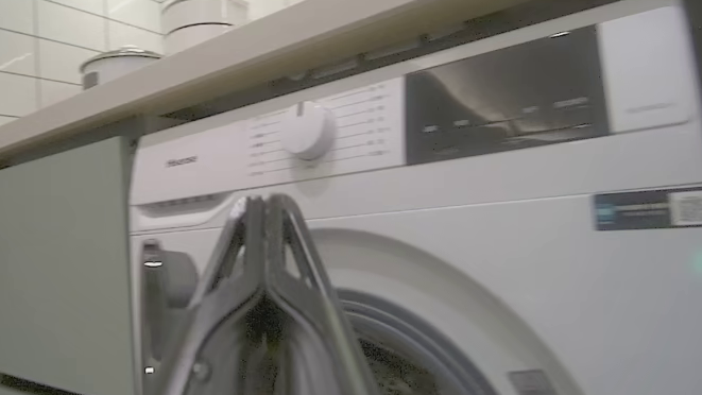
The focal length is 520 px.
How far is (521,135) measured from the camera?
429 mm

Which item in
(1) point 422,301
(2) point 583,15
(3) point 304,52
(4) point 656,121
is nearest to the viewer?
(4) point 656,121

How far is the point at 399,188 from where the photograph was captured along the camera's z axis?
0.479 metres

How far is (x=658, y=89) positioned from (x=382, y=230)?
23.1cm

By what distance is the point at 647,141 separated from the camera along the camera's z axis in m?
0.385

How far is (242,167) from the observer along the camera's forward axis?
0.598m

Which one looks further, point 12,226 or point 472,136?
point 12,226

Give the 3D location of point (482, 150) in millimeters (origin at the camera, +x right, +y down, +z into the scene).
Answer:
(105, -39, 444)

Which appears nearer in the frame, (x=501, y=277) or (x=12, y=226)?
(x=501, y=277)

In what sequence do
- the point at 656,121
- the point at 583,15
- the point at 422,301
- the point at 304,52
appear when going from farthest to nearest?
the point at 304,52, the point at 422,301, the point at 583,15, the point at 656,121

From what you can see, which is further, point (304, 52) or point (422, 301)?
point (304, 52)

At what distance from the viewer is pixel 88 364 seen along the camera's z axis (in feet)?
2.548

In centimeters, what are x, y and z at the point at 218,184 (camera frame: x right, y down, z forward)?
(-16.2, -1.6, 62.1)

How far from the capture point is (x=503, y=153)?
17.10 inches

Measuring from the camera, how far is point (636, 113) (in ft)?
1.277

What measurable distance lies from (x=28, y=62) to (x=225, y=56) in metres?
0.838

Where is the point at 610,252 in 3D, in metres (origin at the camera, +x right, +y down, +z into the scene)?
(0.177, 0.037, 0.393)

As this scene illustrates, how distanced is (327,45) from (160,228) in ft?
1.100

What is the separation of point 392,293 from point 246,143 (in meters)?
0.242

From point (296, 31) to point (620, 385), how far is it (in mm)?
406

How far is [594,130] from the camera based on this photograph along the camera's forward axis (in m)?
0.402

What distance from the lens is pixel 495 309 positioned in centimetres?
44.5

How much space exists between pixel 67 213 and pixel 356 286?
0.566m
